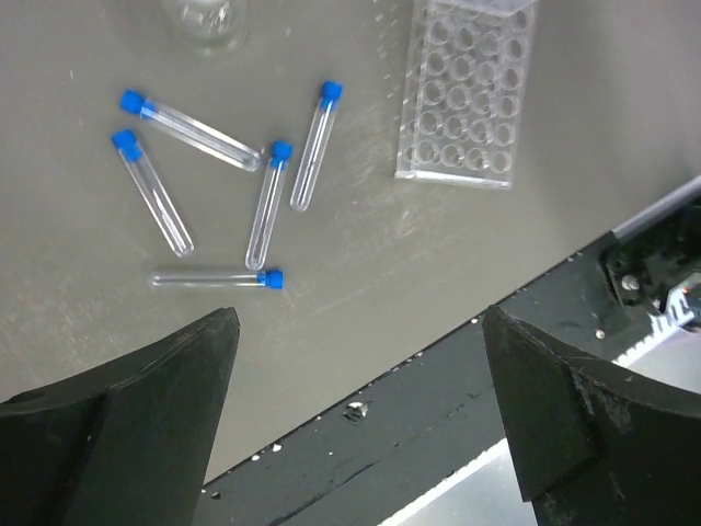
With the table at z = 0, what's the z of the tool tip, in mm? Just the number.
164

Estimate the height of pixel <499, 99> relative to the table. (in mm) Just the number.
31

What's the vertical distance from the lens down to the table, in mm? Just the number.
302

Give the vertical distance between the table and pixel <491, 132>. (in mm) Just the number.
32

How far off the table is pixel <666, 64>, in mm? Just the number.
0

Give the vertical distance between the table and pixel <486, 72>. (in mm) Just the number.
30

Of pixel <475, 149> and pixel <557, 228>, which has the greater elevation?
pixel <475, 149>

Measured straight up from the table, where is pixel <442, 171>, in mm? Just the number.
31

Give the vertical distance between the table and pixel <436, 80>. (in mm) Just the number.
25

